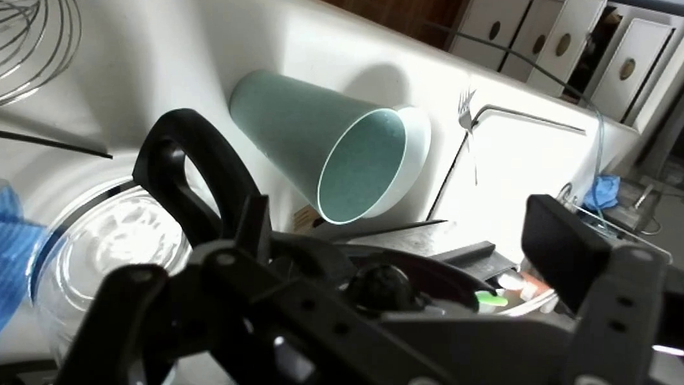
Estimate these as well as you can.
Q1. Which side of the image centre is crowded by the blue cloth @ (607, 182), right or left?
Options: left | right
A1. right

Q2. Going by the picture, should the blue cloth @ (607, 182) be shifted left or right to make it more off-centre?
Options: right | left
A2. right

